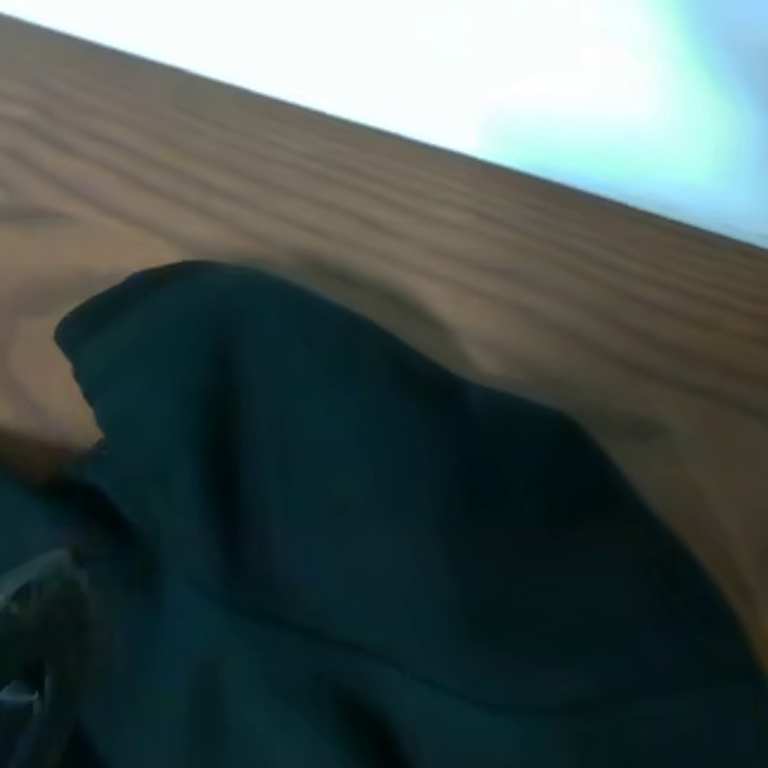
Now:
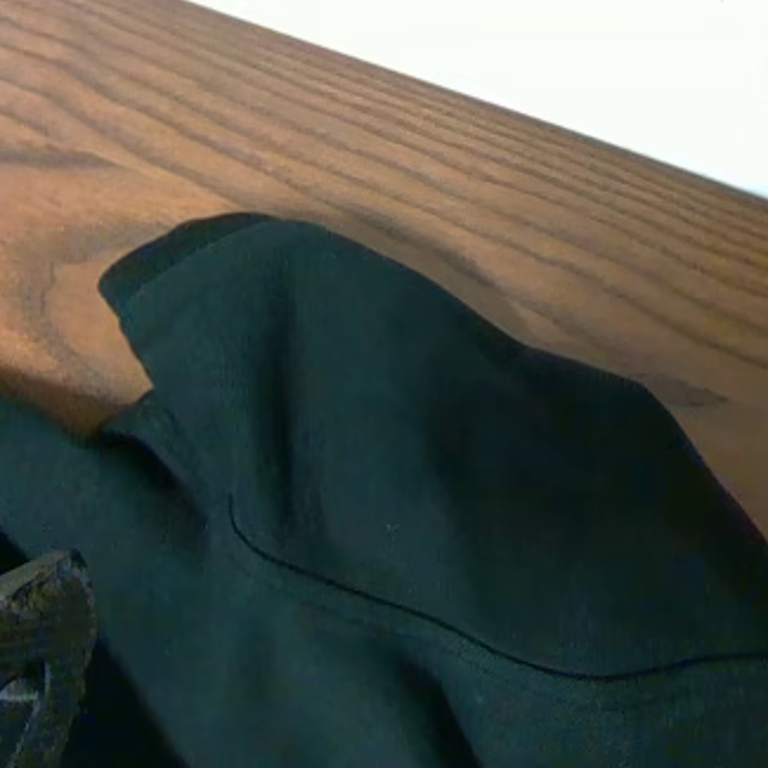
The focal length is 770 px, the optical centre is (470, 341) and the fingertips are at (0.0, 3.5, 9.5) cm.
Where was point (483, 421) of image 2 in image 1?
[423, 460]
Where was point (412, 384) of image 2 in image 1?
[355, 424]
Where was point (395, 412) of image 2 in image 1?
[340, 452]
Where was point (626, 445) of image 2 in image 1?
[564, 477]
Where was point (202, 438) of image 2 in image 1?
[152, 483]
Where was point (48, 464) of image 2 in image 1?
[3, 514]
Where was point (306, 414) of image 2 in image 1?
[252, 457]
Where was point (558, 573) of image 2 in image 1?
[500, 607]
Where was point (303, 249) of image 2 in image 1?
[250, 295]
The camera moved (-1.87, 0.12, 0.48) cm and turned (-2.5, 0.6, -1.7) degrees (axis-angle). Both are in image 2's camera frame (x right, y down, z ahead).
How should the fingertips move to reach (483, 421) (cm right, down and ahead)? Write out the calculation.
Same point in image 1: (423, 460)
Lens distortion: small
Corrected for the turn = (423, 460) rotated by (2.5, -0.6, 1.7) degrees = (412, 424)
Disparity in x = 412 − 483 = -71 px
Pixels from centre = 412 − 470 = -58 px
Depth = (focal length × move right − pixels from centre × move ahead) ÷ disparity = (770 × (-1.87) − (-58) × 0.48) ÷ (-71) = (-1439.9 − (-27.84)) ÷ (-71) = -1412.06 ÷ (-71) = 19.9 cm
Right of the camera = (x − centre x) × depth ÷ focal length = (483 − 470) × 19.9 ÷ 770 = 0.3 cm
Down from the camera = (y − centre y) × depth ÷ focal length = (421 − 341) × 19.9 ÷ 770 = 2.1 cm
Offset = (right, down, depth) − fingertips = (0.3, 2.1, 19.9) − (0.0, 3.5, 9.5) = (0.3, -1.4, 10.4) cm
Would closing now pinch that exact spot? no
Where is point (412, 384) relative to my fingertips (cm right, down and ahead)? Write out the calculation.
Same point in image 1: (355, 424)
Lens distortion: small
Corrected for the turn = (355, 424) rotated by (2.5, -0.6, 1.7) degrees = (345, 387)
Disparity in x = 345 − 412 = -67 px
Pixels from centre = 345 − 470 = -125 px
Depth = (focal length × move right − pixels from centre × move ahead) ÷ disparity = (770 × (-1.87) − (-125) × 0.48) ÷ (-67) = (-1439.9 − (-60)) ÷ (-67) = -1379.9 ÷ (-67) = 20.6 cm
Right of the camera = (x − centre x) × depth ÷ focal length = (412 − 470) × 20.6 ÷ 770 = -1.6 cm
Down from the camera = (y − centre y) × depth ÷ focal length = (384 − 341) × 20.6 ÷ 770 = 1.2 cm
Offset = (right, down, depth) − fingertips = (-1.6, 1.2, 20.6) − (0.0, 3.5, 9.5) = (-1.6, -2.3, 11.1) cm
Would closing now pinch that exact spot? no
